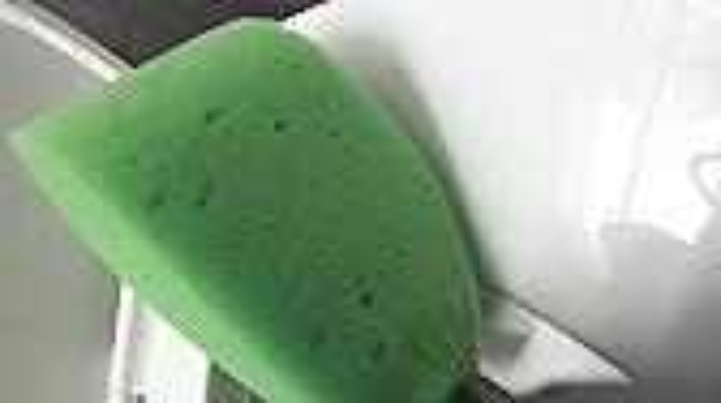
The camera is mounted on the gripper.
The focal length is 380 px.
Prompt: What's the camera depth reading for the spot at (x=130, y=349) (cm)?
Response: approximately 25.5 centimeters

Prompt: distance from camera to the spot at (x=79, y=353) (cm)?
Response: approximately 26.8 centimeters

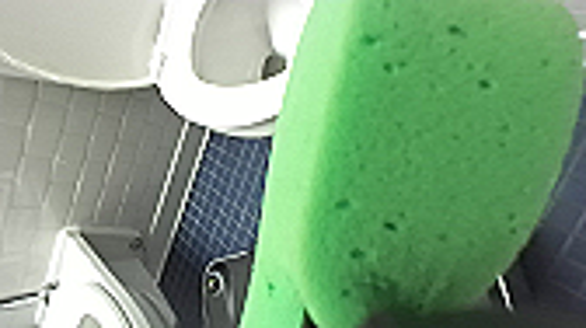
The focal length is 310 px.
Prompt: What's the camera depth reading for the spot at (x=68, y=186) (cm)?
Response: approximately 96.6 centimeters

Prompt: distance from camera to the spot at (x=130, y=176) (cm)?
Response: approximately 110.3 centimeters

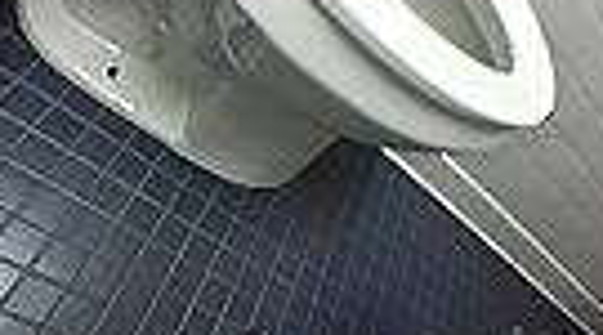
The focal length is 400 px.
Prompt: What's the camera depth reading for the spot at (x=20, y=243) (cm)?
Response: approximately 45.3 centimeters

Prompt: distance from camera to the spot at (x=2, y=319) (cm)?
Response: approximately 42.0 centimeters

